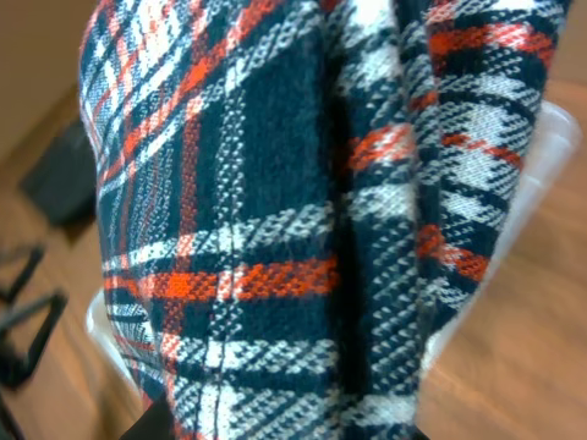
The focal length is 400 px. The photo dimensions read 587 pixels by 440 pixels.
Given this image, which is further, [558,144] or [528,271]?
[558,144]

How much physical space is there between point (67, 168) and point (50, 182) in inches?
1.44

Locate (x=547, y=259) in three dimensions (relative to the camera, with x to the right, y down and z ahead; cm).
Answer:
(25.1, 3.9, 39.9)

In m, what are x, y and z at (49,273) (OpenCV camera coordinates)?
(-0.380, 0.083, 0.602)

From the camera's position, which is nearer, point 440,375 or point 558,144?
point 440,375

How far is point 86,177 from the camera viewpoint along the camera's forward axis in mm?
618

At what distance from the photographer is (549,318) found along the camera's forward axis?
37.6cm

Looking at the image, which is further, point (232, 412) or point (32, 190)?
point (32, 190)

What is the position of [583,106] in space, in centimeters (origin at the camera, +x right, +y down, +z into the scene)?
(33.1, -12.9, 45.8)

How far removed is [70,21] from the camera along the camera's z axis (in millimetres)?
774

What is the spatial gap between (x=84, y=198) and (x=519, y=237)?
1.927ft

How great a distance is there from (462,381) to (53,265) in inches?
23.14

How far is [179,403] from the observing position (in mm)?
62

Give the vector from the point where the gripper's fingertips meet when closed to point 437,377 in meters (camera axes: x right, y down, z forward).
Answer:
(0.140, 0.115, 0.286)

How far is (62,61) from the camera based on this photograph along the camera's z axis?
0.796 m

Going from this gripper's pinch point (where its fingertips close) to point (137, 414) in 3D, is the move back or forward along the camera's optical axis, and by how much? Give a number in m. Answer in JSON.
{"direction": "forward", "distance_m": 0.353}

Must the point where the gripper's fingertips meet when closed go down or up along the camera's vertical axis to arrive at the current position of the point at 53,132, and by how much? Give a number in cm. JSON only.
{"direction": "up", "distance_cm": 21.1}

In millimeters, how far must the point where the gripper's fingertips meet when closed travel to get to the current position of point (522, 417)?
351

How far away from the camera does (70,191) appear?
0.615 meters

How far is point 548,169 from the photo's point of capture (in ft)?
1.430

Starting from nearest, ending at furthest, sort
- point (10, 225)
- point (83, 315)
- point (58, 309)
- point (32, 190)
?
point (58, 309)
point (83, 315)
point (32, 190)
point (10, 225)

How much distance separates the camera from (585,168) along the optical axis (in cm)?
42.8

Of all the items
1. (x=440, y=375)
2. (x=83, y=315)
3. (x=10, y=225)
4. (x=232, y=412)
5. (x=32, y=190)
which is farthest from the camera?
(x=10, y=225)

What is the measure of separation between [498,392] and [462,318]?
0.233 ft

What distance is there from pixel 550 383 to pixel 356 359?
382mm

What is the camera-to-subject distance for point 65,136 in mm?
671

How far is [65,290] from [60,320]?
0.047 metres
